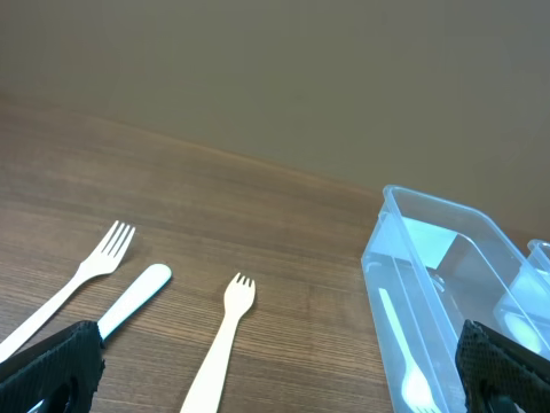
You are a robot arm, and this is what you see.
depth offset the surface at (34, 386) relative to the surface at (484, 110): -50.2 cm
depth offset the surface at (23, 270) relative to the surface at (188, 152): -27.0 cm
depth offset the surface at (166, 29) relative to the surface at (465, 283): 9.3 cm
